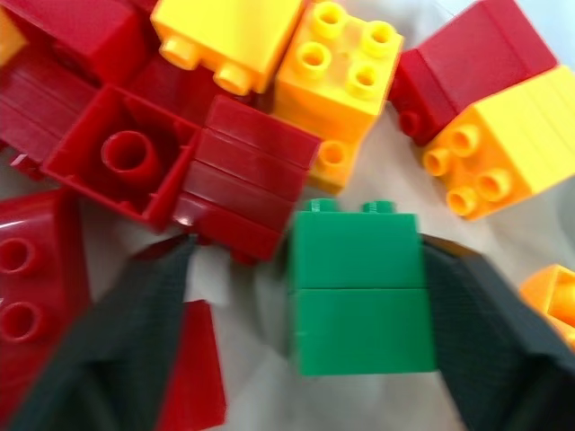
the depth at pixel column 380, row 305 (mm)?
About 87 millimetres.

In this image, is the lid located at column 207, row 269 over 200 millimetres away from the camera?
Can't see any lid.

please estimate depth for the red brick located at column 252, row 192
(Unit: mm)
About 94 millimetres.

